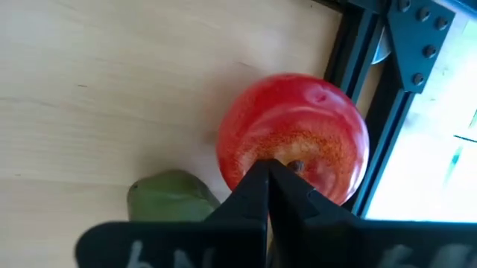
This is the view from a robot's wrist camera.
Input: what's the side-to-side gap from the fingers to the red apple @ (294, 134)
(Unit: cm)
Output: The lateral offset of the red apple @ (294, 134) from the gripper fingertips is 1.5 centimetres right.
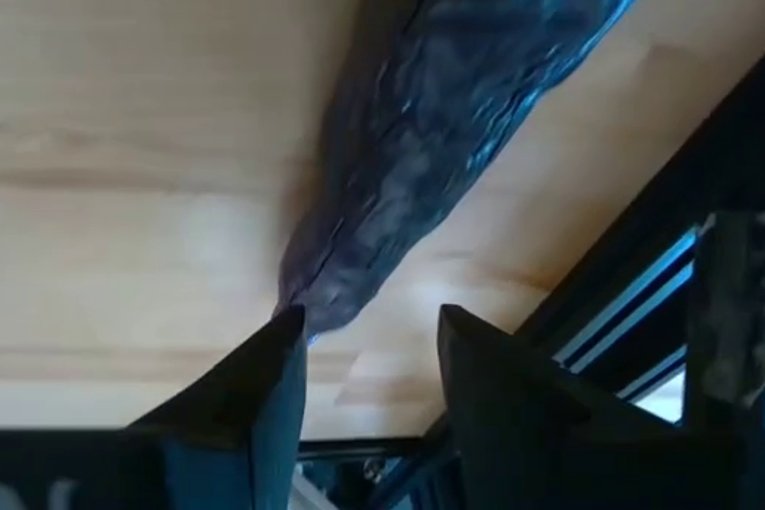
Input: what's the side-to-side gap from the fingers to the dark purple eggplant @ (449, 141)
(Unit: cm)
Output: The lateral offset of the dark purple eggplant @ (449, 141) from the gripper fingertips is 1.5 centimetres right.
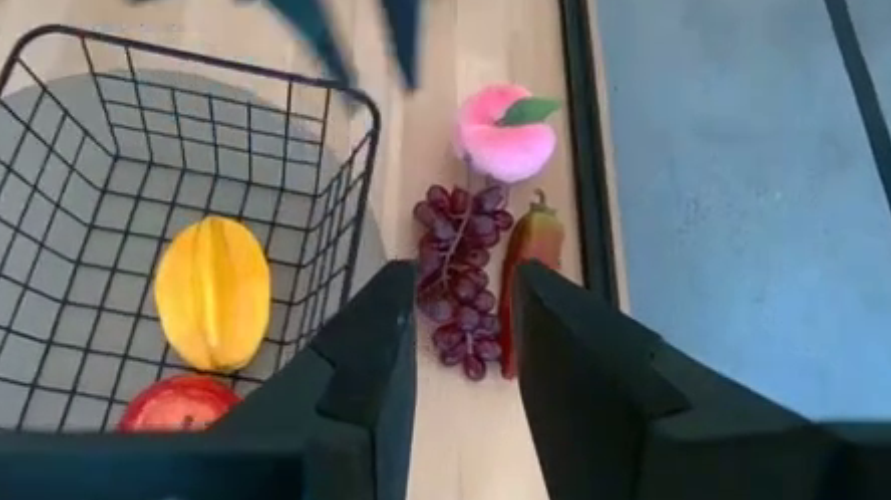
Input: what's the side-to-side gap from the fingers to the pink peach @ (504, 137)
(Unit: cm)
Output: The lateral offset of the pink peach @ (504, 137) from the gripper fingertips is 6.9 centimetres right.
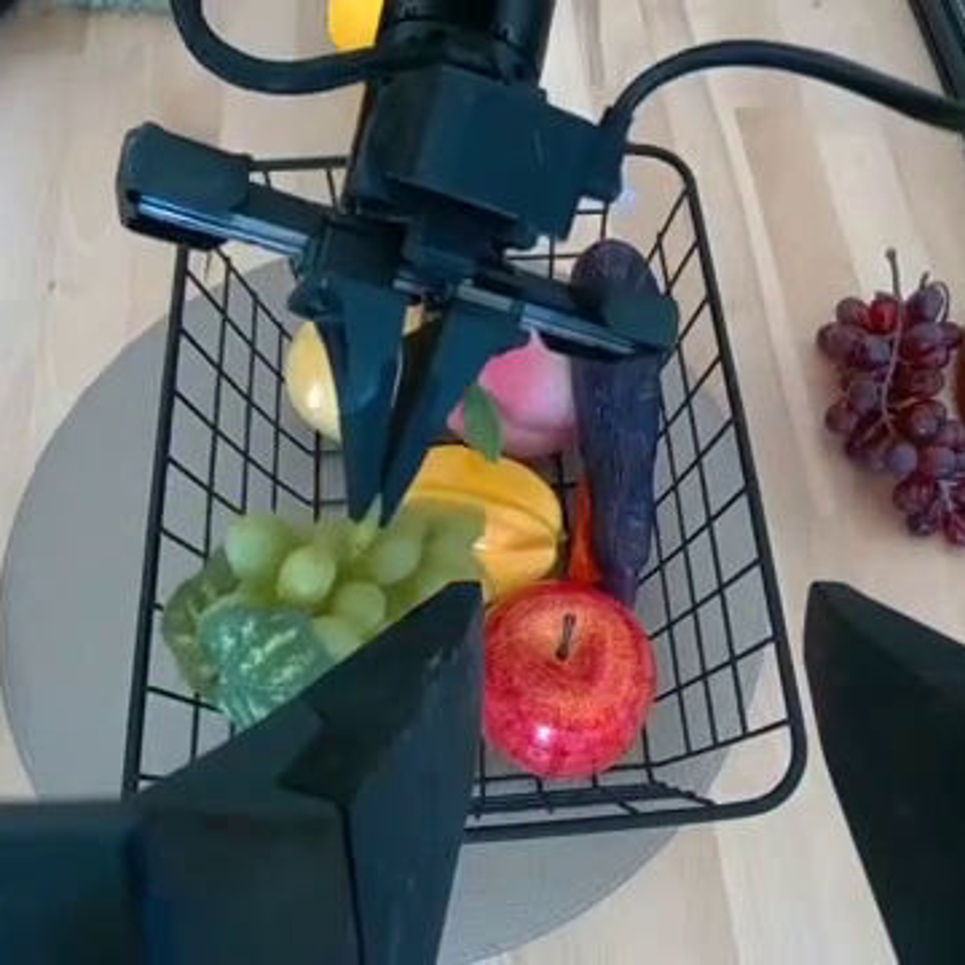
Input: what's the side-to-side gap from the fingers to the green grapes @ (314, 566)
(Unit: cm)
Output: The lateral offset of the green grapes @ (314, 566) from the gripper fingertips is 7.9 centimetres left.
